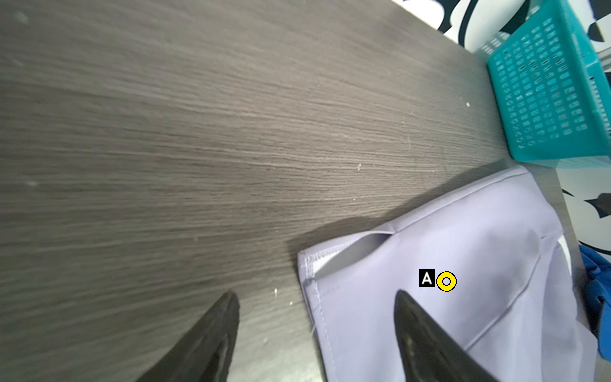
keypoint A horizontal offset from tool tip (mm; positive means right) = 119
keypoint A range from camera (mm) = 187
